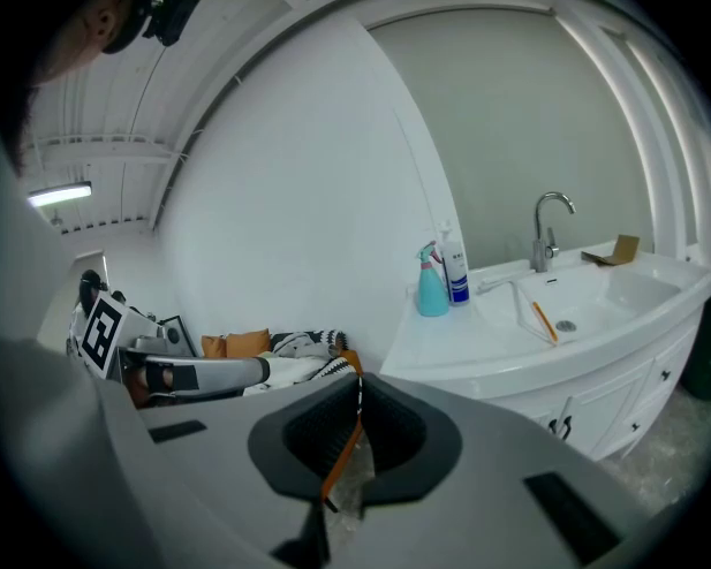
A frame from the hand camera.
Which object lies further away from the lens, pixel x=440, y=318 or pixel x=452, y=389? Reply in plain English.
It's pixel x=440, y=318.

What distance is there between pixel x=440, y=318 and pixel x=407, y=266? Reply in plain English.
Straight line: 311 mm.

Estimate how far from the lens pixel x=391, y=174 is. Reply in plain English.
The camera is 634 mm from pixel x=391, y=174.

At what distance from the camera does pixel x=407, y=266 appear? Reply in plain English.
About 702 mm from the camera.

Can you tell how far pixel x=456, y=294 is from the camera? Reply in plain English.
The depth is 462 mm.

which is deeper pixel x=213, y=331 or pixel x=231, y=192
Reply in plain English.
The farther one is pixel x=213, y=331.

